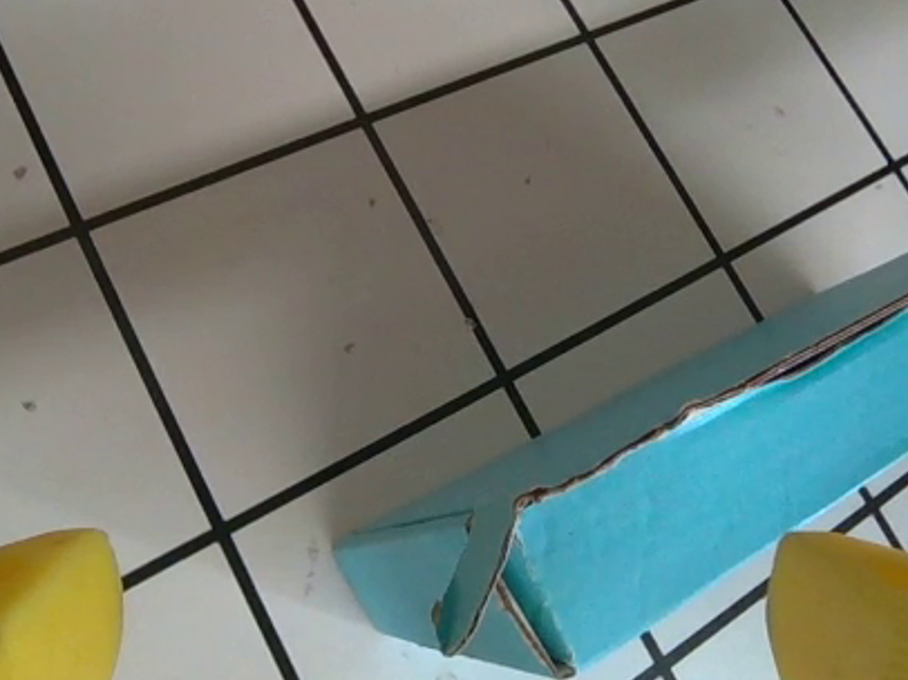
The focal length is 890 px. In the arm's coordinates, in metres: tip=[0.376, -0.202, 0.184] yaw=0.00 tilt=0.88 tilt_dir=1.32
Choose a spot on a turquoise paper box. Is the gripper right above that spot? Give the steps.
Turquoise paper box: pixel (535, 564)
Going straight down, the gripper lands at: (263, 593)
Offset right in the image ≈ 0.029 m
Offset up in the image ≈ 0.003 m
Image right, in the arm's axes = (cos(yaw), sin(yaw)) = (cos(0.00), sin(0.00)) = (1.000, 0.000)
Image up, in the arm's axes = (-sin(yaw), cos(yaw)) = (0.000, 1.000)
Move = offset right · image right + offset up · image up = 0.029 · (1.000, 0.000) + 0.003 · (0.000, 1.000) = (0.029, 0.003) m
New position = tip + move = (0.376, -0.202) + (0.029, 0.003) = (0.405, -0.199) m
Distance to move = √(0.029² + 0.003²) = 0.029 m
Lined up (within 0.02 m)? 0.029 ≥ 0.02, so no
